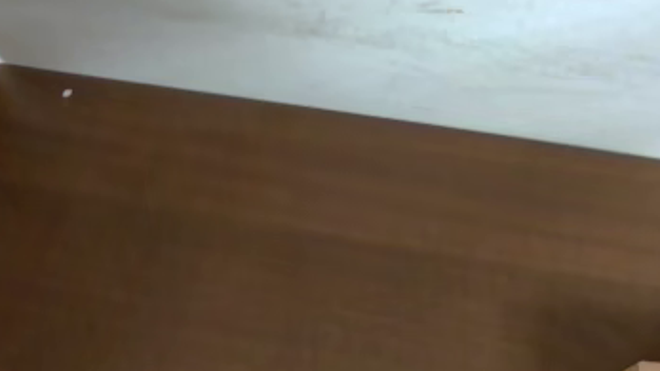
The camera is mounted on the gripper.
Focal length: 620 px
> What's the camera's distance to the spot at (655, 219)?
About 60.8 cm.
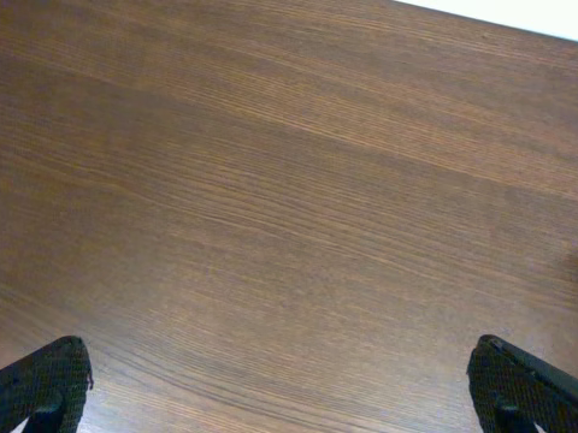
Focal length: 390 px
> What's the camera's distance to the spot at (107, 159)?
About 38.6 cm.
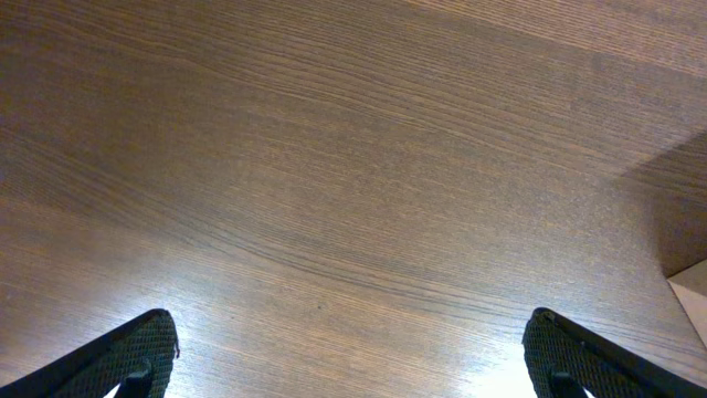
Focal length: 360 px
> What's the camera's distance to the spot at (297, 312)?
About 36.7 cm.
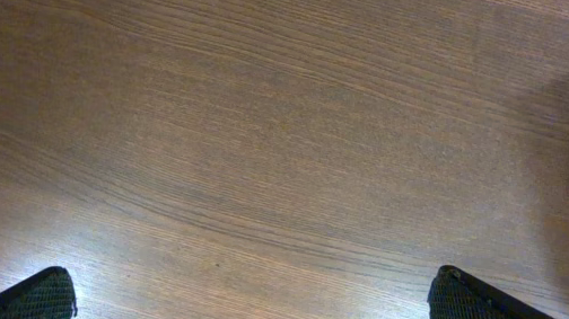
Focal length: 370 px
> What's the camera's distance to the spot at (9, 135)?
About 34.0 cm.
